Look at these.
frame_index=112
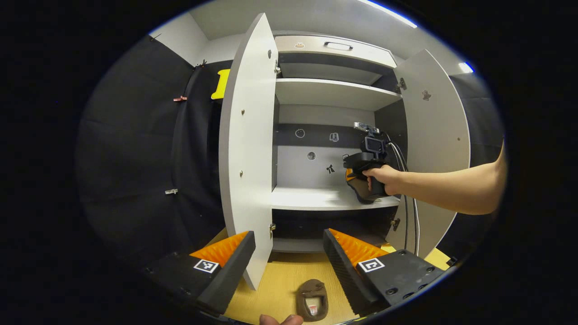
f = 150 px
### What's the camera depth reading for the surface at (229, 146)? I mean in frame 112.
~16.7 centimeters

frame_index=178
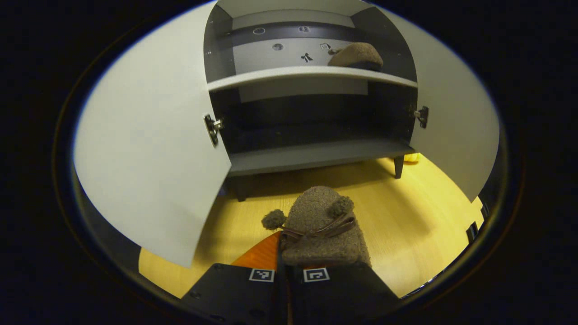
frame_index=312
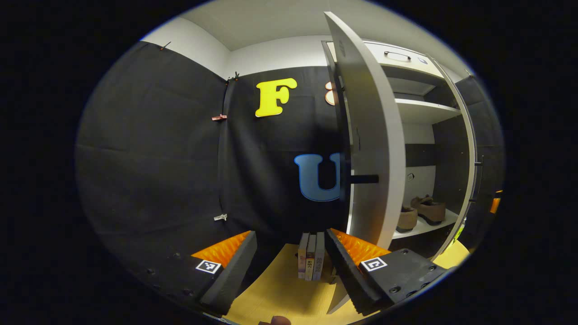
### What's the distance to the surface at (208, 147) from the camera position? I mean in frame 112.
~86.9 centimeters

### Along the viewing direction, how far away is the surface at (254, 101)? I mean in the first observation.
~23.7 centimeters

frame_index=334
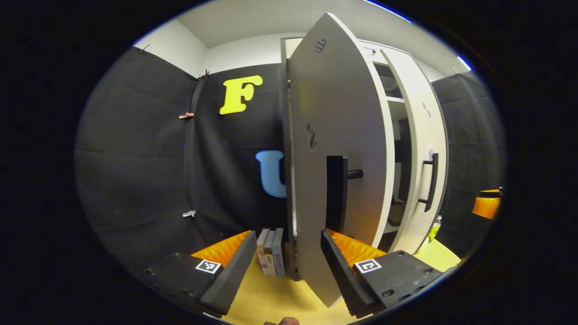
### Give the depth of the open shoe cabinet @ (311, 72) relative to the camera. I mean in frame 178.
~19.6 centimeters

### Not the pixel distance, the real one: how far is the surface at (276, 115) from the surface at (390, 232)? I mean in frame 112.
~71.7 centimeters

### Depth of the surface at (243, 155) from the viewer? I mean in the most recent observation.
~88.5 centimeters

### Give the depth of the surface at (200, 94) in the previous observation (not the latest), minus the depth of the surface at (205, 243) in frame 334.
-11.5 centimeters

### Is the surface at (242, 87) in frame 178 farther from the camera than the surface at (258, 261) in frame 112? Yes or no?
yes

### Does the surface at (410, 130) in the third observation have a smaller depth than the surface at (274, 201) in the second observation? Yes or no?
no

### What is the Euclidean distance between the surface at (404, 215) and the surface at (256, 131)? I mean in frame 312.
~93.1 centimeters

